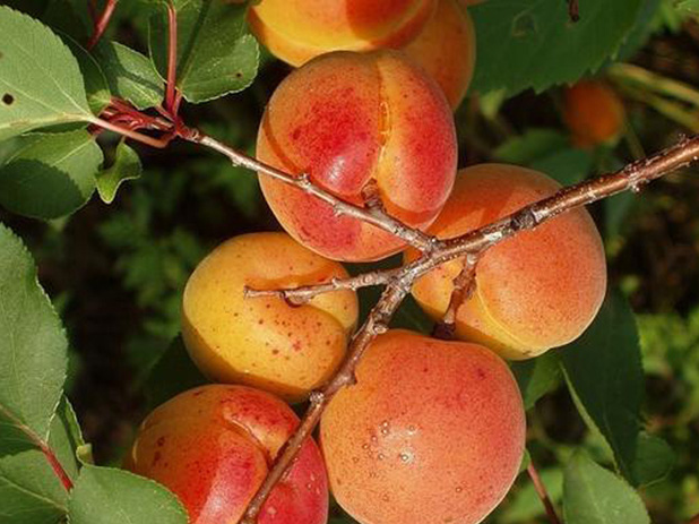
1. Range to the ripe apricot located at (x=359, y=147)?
The ripe apricot located at (x=359, y=147) appears at a camera distance of 32.1 centimetres.
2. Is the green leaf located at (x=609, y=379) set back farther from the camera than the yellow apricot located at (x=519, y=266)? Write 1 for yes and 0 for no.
1
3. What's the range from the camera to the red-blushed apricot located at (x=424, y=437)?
Along the camera's viewing axis, the red-blushed apricot located at (x=424, y=437) is 33.0 centimetres out.
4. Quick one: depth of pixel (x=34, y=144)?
In camera coordinates, pixel (x=34, y=144) has a depth of 33.8 centimetres.
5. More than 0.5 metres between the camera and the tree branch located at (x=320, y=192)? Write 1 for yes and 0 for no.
0
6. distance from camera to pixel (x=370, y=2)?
The distance from the camera to pixel (x=370, y=2) is 34.1 centimetres.
